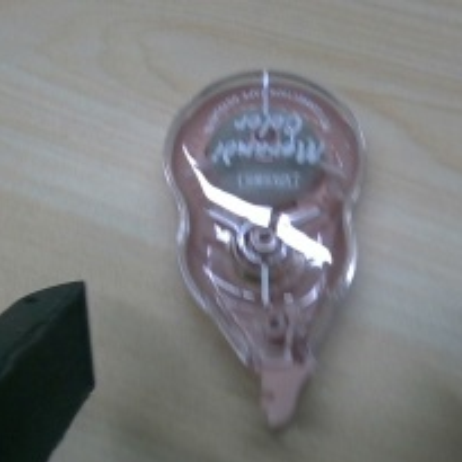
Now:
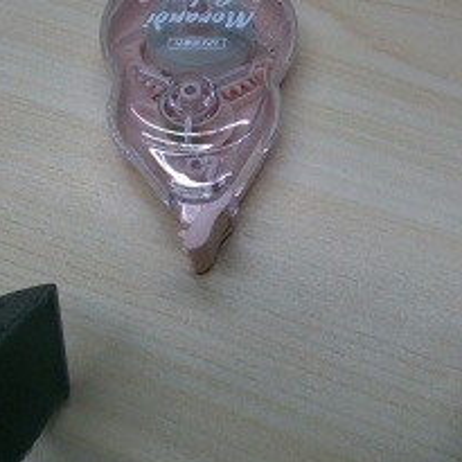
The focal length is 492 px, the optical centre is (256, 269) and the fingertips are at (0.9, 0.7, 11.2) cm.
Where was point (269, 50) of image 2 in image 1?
[339, 181]
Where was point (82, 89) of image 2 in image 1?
[145, 210]
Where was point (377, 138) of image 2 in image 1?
[448, 270]
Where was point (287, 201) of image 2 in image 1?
[362, 346]
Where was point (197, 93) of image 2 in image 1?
[272, 242]
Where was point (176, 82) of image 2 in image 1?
[250, 227]
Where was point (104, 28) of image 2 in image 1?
[168, 154]
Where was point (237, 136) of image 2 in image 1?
[311, 279]
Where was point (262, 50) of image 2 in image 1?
[332, 179]
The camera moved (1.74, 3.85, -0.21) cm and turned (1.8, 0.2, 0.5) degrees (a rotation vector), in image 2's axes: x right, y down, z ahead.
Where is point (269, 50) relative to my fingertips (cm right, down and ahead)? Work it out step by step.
In image 1: (339, 181)
Lens distortion: small
With the camera's turn undone = (339, 181) rotated by (-1.8, -0.2, -0.5) degrees = (336, 196)
Shift in y = 196 - 50 = 146 px
Pixels from centre = 196 - 269 = -73 px
Depth = (focal length · move down - pixels from centre · move ahead) / shift = (492 · 3.85 - (-73) · (-0.21)) / 146 = (1894.2 - 15.33) / 146 = 1878.87 / 146 = 12.9 cm
Right of the camera = (x - centre x) · depth / focal length = (269 - 256) · 12.9 / 492 = 0.3 cm
Down from the camera = (y - centre y) · depth / focal length = (50 - 269) · 12.9 / 492 = -5.7 cm
Offset = (right, down, depth) - fingertips = (0.3, -5.7, 12.9) - (0.9, 0.7, 11.2) = (-0.6, -6.4, 1.7) cm
Between the fingers? no
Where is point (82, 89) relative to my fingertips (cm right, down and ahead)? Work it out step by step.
In image 1: (145, 210)
Lens distortion: small
With the camera's turn undone = (145, 210) rotated by (-1.8, -0.2, -0.5) degrees = (143, 227)
Shift in y = 227 - 89 = 138 px
Pixels from centre = 227 - 269 = -42 px
Depth = (focal length · move down - pixels from centre · move ahead) / shift = (492 · 3.85 - (-42) · (-0.21)) / 138 = (1894.2 - 8.82) / 138 = 1885.38 / 138 = 13.7 cm
Right of the camera = (x - centre x) · depth / focal length = (82 - 256) · 13.7 / 492 = -4.8 cm
Down from the camera = (y - centre y) · depth / focal length = (89 - 269) · 13.7 / 492 = -5.0 cm
Offset = (right, down, depth) - fingertips = (-4.8, -5.0, 13.7) - (0.9, 0.7, 11.2) = (-5.7, -5.7, 2.5) cm
Between the fingers? no
